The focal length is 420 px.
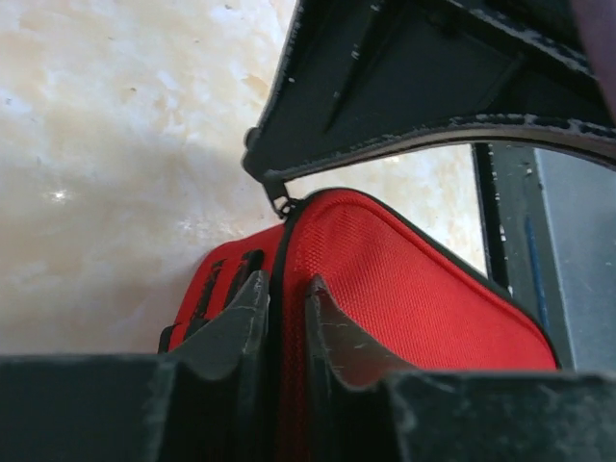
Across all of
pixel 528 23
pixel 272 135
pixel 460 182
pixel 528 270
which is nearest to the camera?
pixel 528 23

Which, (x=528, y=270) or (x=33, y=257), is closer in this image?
(x=33, y=257)

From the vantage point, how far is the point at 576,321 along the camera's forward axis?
0.526 metres

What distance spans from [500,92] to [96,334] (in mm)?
182

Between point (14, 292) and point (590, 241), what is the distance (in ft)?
2.327

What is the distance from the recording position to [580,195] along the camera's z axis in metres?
0.646

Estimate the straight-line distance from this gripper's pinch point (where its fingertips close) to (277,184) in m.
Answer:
0.038

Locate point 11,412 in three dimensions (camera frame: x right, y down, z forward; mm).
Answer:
(-22, 14, 30)

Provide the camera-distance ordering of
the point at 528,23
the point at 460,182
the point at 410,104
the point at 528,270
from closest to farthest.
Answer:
the point at 528,23 < the point at 410,104 < the point at 460,182 < the point at 528,270

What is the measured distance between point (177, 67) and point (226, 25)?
0.188 feet

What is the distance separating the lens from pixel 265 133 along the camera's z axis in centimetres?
14.9

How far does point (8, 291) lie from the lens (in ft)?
0.538

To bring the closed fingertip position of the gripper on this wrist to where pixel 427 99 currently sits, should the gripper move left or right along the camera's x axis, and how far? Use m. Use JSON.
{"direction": "right", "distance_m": 0.041}

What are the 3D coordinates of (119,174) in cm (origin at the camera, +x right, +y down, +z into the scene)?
(-9.6, -2.9, 20.6)

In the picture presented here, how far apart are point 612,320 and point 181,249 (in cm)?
64.7

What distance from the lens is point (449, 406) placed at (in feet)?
0.104

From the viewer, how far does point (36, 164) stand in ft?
0.595

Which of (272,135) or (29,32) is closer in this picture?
(272,135)

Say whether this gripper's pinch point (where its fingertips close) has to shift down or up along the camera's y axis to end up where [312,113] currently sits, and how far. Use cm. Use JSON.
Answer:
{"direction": "up", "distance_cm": 5.8}

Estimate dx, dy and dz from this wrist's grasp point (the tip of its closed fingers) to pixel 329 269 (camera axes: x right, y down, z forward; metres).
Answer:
(0.016, -0.005, 0.005)

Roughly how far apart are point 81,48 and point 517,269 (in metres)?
0.452

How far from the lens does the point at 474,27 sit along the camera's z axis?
10.3 centimetres

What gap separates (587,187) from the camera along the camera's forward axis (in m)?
0.679

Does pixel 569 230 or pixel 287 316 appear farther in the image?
pixel 569 230

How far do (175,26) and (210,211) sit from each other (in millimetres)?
117

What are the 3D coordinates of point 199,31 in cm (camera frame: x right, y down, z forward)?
(-6.9, -12.7, 25.9)

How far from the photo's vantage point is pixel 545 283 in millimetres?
494
